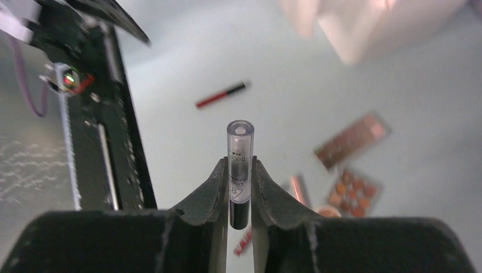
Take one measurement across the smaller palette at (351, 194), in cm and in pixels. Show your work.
Actual span ≈ 6.9 cm
Endpoints: (334, 185), (373, 206)
Span in the image = √((373 - 334)² + (206 - 185)²) = 44 px
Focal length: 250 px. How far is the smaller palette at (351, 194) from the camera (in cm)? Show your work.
Depth = focal length · actual span / span in the image = 250 · 6.9 / 44 = 39.2 cm
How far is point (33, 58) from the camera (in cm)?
55.5
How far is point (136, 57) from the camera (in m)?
0.53
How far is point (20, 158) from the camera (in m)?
0.49
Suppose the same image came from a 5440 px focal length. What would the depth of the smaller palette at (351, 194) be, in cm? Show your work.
Depth = focal length · actual span / span in the image = 5440 · 6.9 / 44 = 853.1 cm
